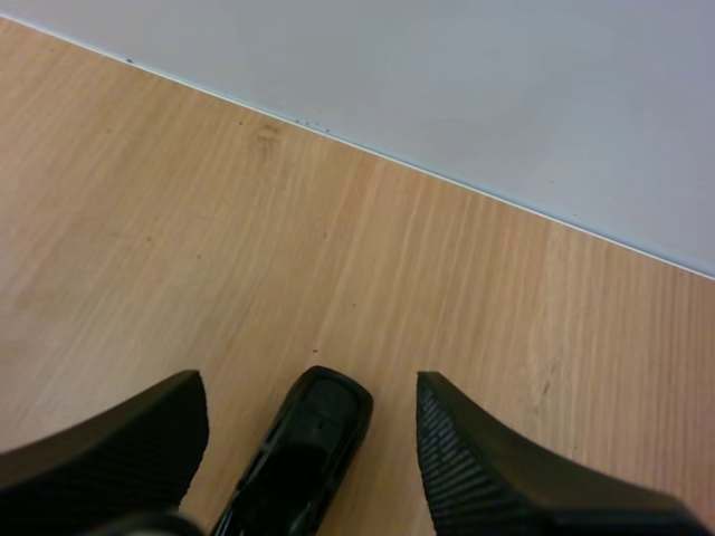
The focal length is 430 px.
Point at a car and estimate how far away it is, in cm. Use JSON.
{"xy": [299, 450], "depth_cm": 12.6}
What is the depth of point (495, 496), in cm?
6.6
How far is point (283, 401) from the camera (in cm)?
15.0
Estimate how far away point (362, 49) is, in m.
0.18
